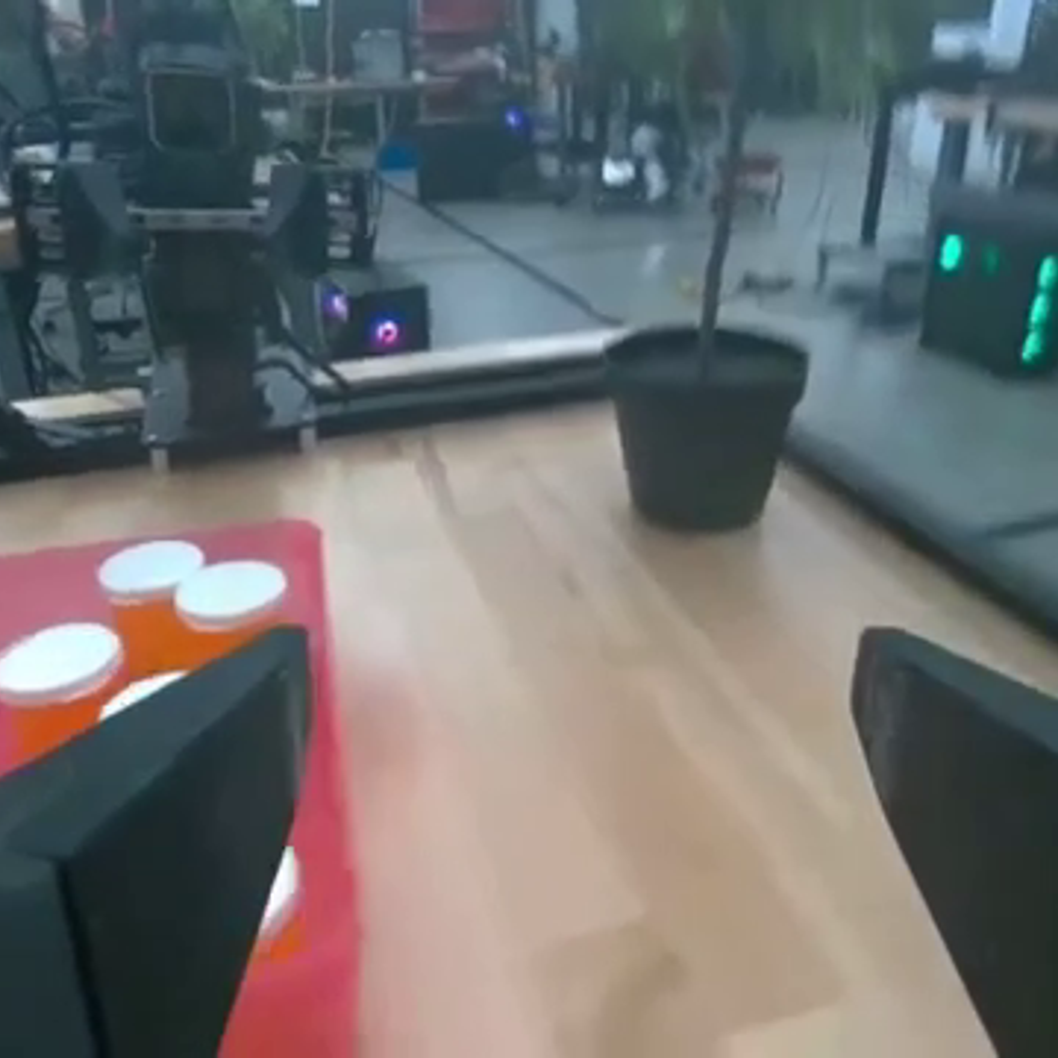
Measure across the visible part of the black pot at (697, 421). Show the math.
True size ~ 9.4 cm
Opposite edges: (618, 429), (786, 429)
Size in pixels = 786 - 618 = 168 px
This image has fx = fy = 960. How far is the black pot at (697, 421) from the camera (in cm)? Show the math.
Distance from the camera = focal length * true size / size in pixels = 960 * 9.4 / 168 = 53.7 cm
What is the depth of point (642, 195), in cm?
441.9
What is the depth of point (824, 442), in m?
0.63
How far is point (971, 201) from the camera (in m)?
3.25
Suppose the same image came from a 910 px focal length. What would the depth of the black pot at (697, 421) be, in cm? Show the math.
Distance from the camera = focal length * true size / size in pixels = 910 * 9.4 / 168 = 50.9 cm
